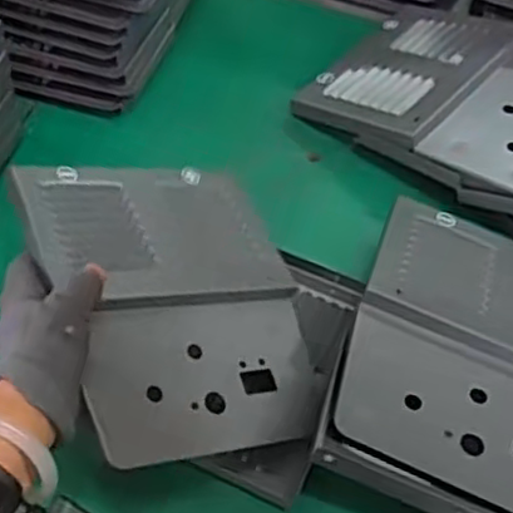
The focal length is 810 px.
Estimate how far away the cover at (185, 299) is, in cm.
53.3
